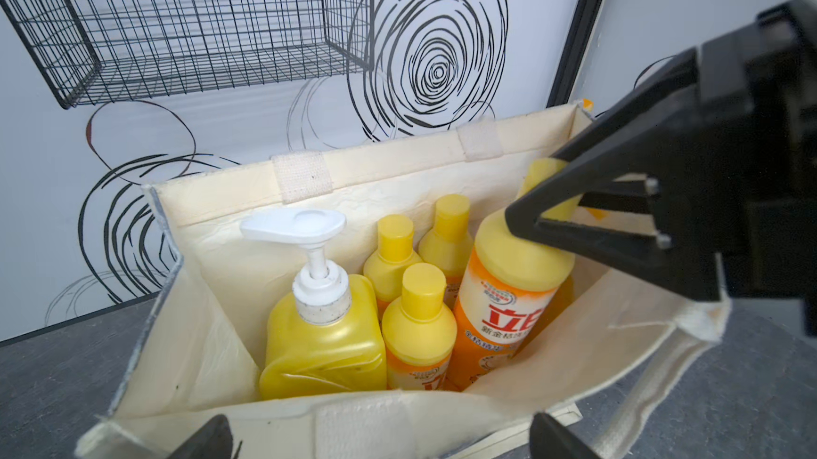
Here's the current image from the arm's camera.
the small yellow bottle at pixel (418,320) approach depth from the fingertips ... 101 mm
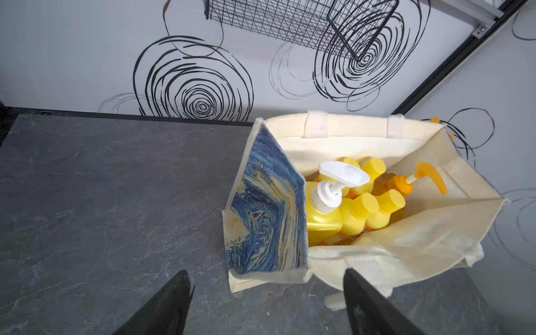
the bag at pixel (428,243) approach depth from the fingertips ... 109 mm
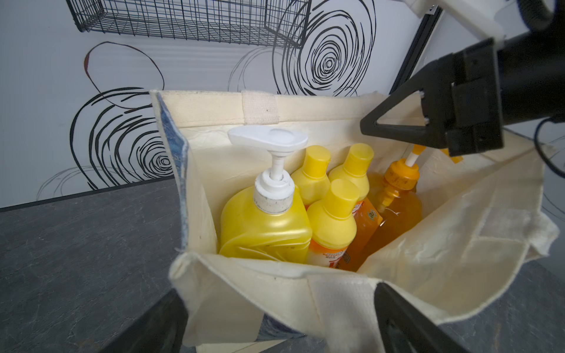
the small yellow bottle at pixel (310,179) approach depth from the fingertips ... 138 mm
